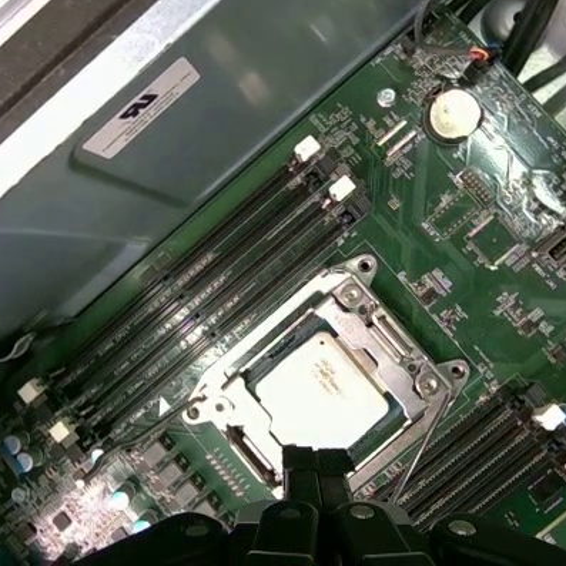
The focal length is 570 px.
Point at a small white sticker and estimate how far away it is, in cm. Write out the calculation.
Pixel: (180, 77)
Edges: (95, 153), (191, 66)
Apparent span = sqrt((191 - 95)^2 + (153 - 66)^2) = 130 px
Actual span ≈ 3.0 cm
Distance from the camera = focal length * actual span / apparent span = 570 * 3.0 / 130 = 13.2 cm
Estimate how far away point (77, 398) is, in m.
0.237
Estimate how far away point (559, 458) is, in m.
0.210
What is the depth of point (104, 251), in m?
0.201
